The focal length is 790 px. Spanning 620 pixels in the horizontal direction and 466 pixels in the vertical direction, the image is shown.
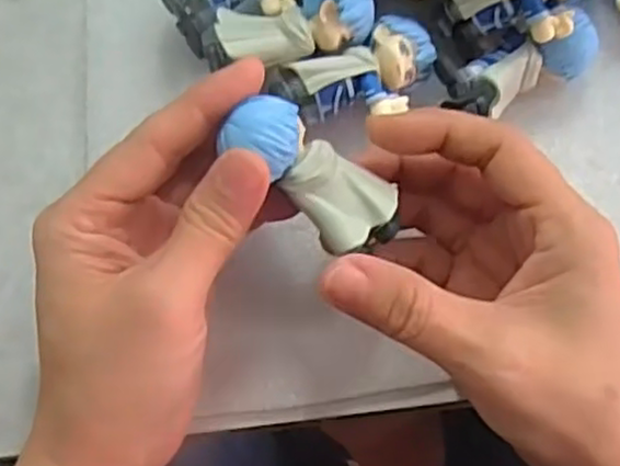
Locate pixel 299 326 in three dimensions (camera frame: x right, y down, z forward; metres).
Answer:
(-0.004, 0.032, 0.279)

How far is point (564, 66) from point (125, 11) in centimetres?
17.0

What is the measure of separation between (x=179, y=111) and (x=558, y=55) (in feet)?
0.486

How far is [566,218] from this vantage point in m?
0.234

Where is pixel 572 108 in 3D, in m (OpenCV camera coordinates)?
(0.102, -0.049, 0.310)

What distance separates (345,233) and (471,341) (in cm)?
4.9

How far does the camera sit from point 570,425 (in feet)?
0.746

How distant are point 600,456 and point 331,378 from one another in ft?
0.295

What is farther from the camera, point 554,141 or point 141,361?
point 554,141

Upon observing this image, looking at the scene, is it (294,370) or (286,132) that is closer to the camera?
(286,132)

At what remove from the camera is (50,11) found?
1.020ft

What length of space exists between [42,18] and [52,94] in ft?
0.113

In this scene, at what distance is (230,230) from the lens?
0.754 ft

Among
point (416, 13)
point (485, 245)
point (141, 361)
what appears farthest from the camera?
point (416, 13)

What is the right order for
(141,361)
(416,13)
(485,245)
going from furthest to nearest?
(416,13) → (485,245) → (141,361)

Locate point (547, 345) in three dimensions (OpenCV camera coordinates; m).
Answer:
(0.066, 0.032, 0.227)

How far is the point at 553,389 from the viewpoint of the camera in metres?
0.225

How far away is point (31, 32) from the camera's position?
0.309 metres

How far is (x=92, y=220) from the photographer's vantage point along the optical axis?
8.99 inches

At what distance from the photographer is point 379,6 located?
29.1 cm

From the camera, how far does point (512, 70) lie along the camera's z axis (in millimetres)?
287

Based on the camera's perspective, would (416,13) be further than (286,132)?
Yes

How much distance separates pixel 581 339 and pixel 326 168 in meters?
0.088
